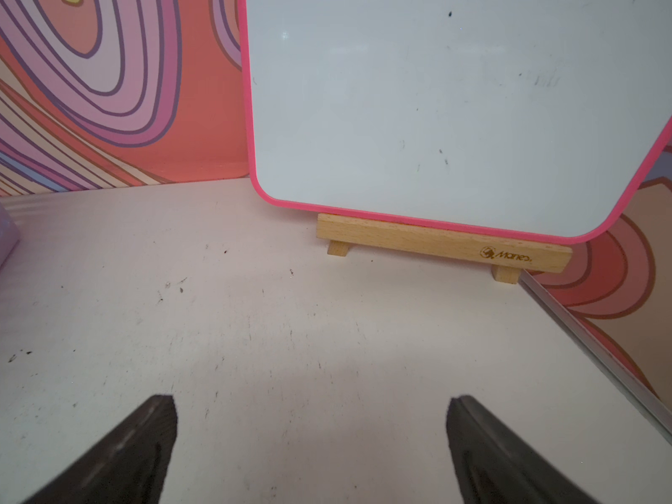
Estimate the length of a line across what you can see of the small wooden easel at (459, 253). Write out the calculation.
True size ≈ 20.6 cm
Endpoints: (317, 234), (564, 268)
Size in the image = √((564 − 317)² + (268 − 234)²) = 249 px
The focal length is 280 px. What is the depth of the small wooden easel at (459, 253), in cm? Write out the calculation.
Distance from the camera = focal length × true size ÷ size in the image = 280 × 20.6 ÷ 249 = 23.2 cm
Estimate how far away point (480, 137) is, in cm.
20.1
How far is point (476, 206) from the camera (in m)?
0.224
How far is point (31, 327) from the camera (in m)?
0.212
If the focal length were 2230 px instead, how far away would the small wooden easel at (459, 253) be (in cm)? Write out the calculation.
Distance from the camera = focal length × true size ÷ size in the image = 2230 × 20.6 ÷ 249 = 184.5 cm
